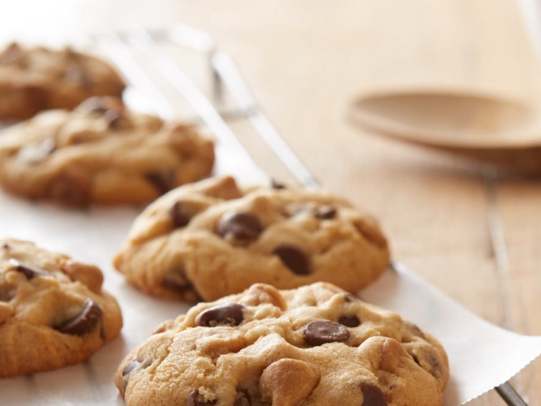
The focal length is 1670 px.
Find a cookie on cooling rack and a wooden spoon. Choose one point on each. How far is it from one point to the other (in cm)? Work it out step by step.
Cookie on cooling rack: at (287, 373), depth ≈ 40.1 cm
Wooden spoon: at (478, 127), depth ≈ 63.0 cm
Difference in the image plane ≈ 9.7 cm
Depth difference = 63.0 − 40.1 = 22.9 cm
Distance = √(difference in the image plane² + depth difference²) = √(9.7² + 22.9²) = 24.9 cm
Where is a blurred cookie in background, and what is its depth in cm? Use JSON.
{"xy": [100, 155], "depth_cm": 53.5}
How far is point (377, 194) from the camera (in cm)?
59.7
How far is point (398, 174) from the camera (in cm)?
61.7
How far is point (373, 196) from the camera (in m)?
0.596
